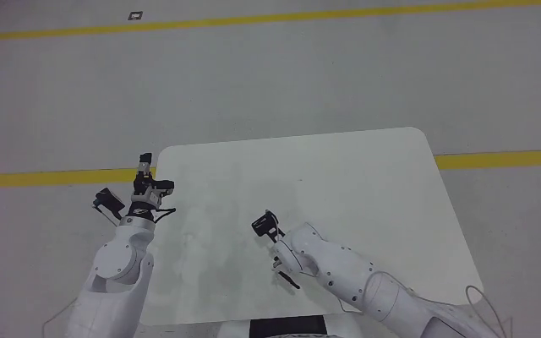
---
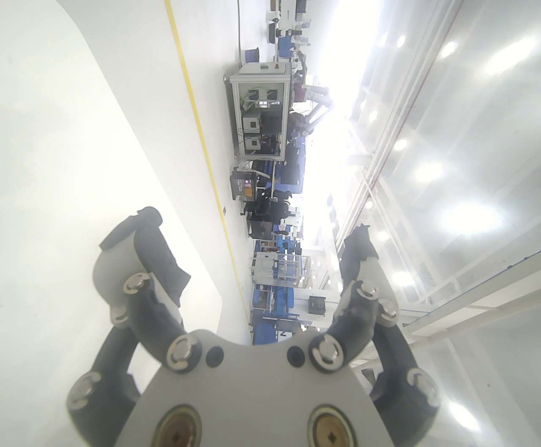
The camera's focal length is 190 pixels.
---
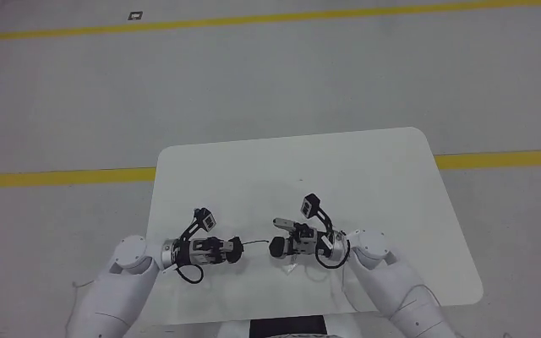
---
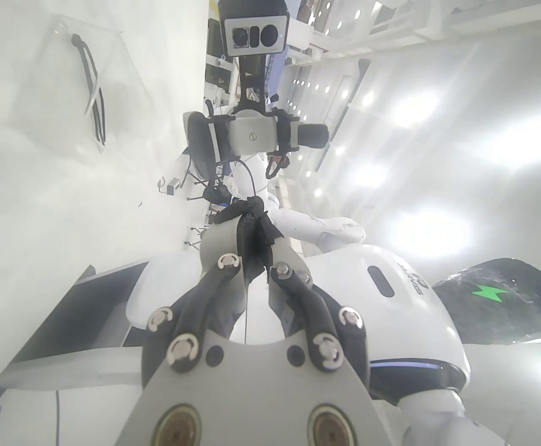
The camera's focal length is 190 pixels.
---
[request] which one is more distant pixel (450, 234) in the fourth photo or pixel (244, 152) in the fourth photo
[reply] pixel (450, 234) in the fourth photo
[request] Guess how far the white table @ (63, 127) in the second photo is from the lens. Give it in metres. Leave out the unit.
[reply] 0.22
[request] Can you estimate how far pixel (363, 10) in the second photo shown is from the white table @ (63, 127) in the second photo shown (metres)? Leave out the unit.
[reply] 6.40
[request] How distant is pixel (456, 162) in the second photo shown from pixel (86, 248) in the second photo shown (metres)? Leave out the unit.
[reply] 5.66
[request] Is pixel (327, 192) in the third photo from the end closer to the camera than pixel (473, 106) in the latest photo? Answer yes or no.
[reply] No.
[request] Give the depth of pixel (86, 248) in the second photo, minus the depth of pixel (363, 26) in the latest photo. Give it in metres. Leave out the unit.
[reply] -4.38
